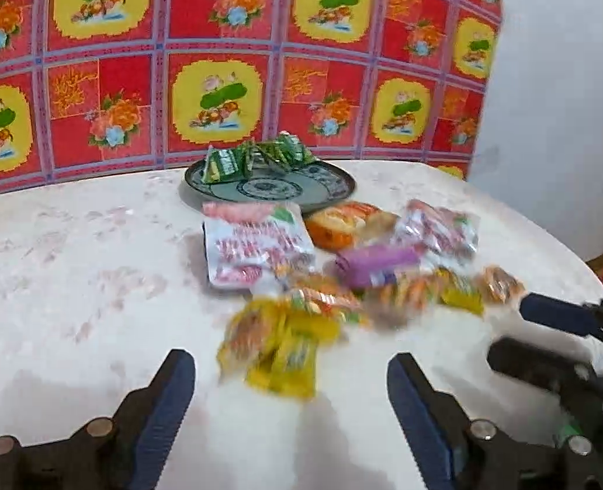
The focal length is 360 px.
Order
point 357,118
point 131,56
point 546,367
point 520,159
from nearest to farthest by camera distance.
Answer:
1. point 546,367
2. point 131,56
3. point 357,118
4. point 520,159

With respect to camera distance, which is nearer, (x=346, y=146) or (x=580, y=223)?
(x=346, y=146)

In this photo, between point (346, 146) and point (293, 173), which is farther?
point (346, 146)

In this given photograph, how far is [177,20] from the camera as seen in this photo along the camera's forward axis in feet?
1.113

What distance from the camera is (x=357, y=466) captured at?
0.128 m

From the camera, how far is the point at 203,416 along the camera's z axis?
142 millimetres

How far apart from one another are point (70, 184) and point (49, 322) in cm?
24.1

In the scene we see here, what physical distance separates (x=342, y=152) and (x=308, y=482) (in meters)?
0.473

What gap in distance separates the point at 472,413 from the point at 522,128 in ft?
2.502

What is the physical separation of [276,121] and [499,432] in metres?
0.451

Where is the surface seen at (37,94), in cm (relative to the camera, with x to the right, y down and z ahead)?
(-30.3, -18.0, 30.6)

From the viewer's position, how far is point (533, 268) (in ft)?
0.950

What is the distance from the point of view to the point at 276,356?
0.519 ft

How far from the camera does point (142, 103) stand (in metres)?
0.375

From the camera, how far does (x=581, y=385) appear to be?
103 mm

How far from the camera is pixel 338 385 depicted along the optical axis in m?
0.166

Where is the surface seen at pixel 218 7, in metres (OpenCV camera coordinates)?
(-0.095, -0.284, 0.350)

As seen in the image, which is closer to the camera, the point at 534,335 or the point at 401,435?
the point at 401,435

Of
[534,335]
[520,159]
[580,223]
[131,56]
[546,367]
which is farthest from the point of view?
[580,223]

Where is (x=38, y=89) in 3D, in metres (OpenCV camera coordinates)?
(-0.301, -0.186, 0.303)

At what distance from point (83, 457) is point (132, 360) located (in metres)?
0.112

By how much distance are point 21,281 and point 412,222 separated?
0.302m

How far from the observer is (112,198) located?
0.324m
